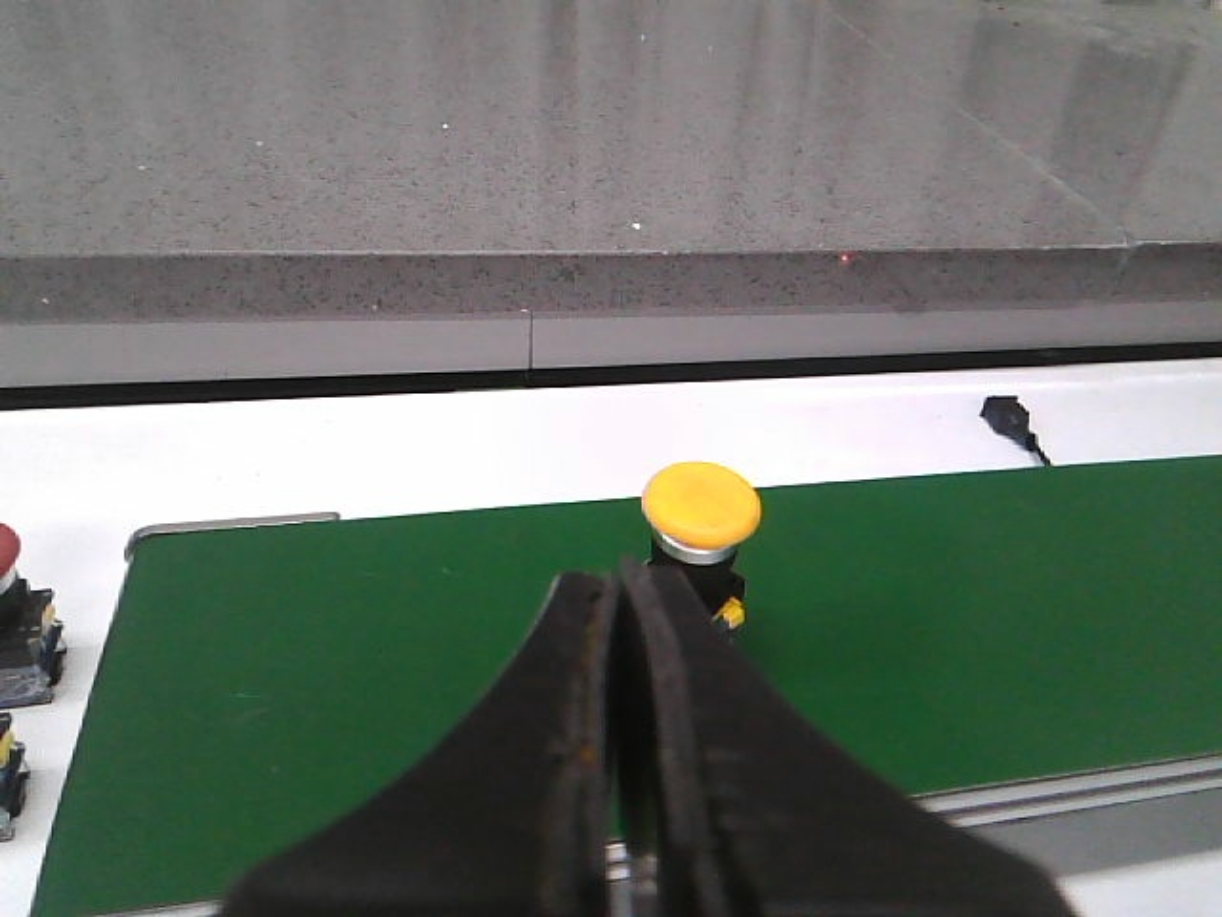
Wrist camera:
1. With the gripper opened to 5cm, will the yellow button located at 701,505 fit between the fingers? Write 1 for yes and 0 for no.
1
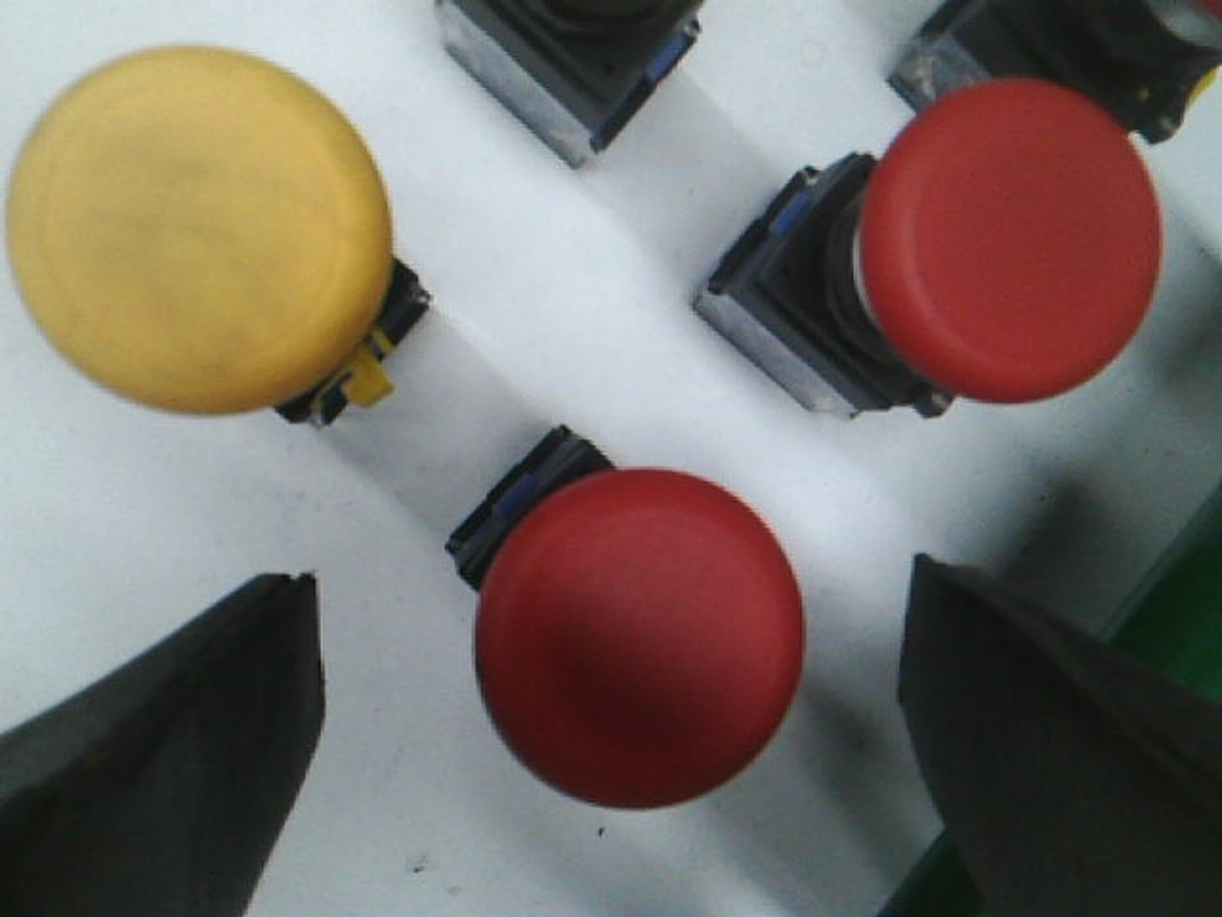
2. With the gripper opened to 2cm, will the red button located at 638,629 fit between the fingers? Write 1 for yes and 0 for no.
0
